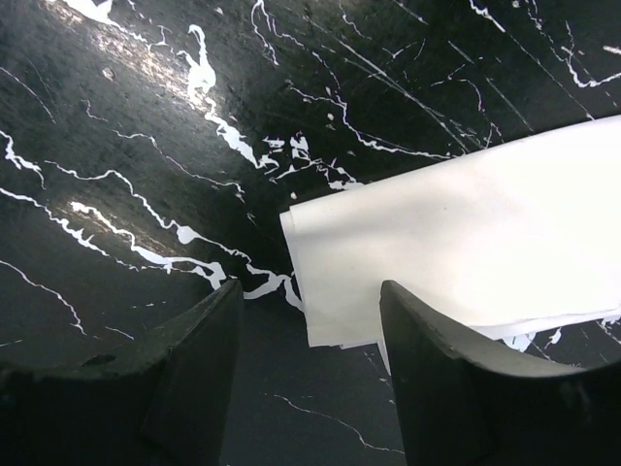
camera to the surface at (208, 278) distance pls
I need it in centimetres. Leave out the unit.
15.0
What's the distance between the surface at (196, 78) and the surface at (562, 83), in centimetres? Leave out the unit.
13.6
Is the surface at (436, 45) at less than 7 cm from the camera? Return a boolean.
False
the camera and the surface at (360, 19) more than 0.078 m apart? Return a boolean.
True
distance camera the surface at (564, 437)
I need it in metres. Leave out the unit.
0.042
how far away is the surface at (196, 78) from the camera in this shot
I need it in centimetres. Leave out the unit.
12.8
